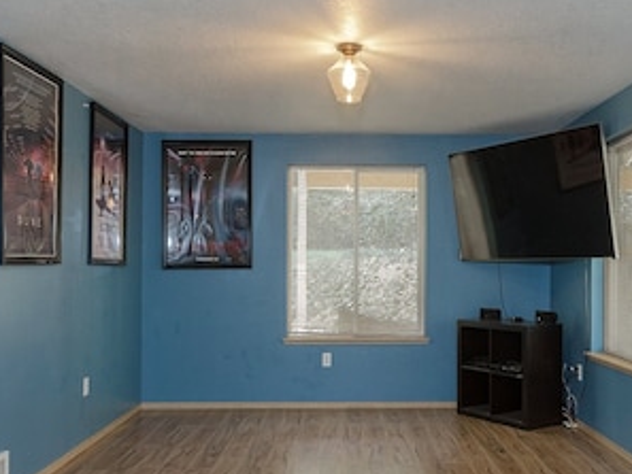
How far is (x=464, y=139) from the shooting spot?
20.3 feet

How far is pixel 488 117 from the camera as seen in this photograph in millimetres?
5377

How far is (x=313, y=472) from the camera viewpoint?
13.4 feet

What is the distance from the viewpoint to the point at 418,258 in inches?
242

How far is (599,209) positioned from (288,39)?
2132 millimetres

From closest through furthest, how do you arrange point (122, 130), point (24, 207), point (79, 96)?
point (24, 207) < point (79, 96) < point (122, 130)

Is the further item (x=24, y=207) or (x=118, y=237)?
(x=118, y=237)

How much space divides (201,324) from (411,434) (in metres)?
2.20

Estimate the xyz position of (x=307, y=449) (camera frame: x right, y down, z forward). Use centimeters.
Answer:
(-5, 146, 466)

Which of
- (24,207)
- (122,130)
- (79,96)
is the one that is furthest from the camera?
(122,130)

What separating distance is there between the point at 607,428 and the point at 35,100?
13.4ft

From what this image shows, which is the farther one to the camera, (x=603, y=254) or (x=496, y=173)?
(x=496, y=173)

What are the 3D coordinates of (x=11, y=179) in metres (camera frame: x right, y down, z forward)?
(-1.52, -0.27, 3.75)

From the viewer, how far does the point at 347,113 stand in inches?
211

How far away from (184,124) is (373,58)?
2393 millimetres

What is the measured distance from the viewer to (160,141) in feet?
20.7

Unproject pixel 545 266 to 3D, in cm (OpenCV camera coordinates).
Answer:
(208, 27, 608)

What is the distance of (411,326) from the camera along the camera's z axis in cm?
611

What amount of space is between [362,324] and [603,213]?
8.35 feet

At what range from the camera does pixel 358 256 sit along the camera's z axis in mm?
6177

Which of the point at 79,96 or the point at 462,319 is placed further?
the point at 462,319

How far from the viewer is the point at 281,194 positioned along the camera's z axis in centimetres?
621

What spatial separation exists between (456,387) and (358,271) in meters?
1.35
